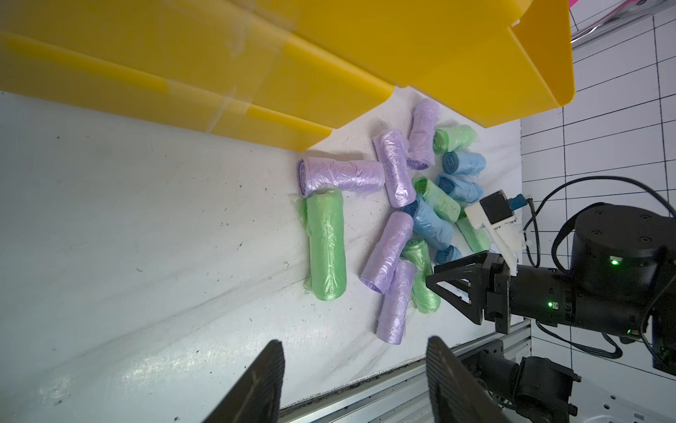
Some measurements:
the surface at 624,122 z-depth - 57.9 centimeters
camera depth of the lone green roll located at 326,242 - 24.9 centimeters
extra camera distance the surface at 407,229 compared to the surface at 330,293 - 7.4 centimeters
distance camera to the surface at 621,16 - 59.5 centimeters
farther object (the surface at 509,257 | the surface at 107,54) - The surface at 509,257
